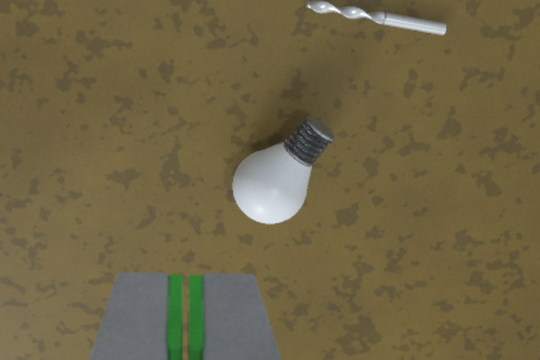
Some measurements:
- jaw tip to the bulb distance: 0.242 m
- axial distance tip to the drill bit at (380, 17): 0.244 m
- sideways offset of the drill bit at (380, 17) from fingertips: Right 0.085 m
